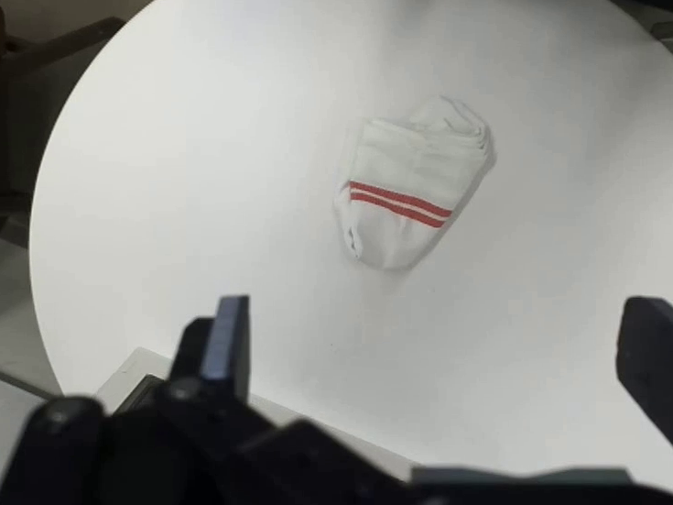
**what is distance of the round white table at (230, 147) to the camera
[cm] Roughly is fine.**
87 cm

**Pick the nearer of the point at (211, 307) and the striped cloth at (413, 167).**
the striped cloth at (413, 167)

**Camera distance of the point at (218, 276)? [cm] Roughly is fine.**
91 cm

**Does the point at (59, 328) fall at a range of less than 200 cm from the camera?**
yes

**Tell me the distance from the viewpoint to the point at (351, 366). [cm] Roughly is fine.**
91 cm

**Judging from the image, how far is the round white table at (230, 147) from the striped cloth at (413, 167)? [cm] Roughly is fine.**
24 cm

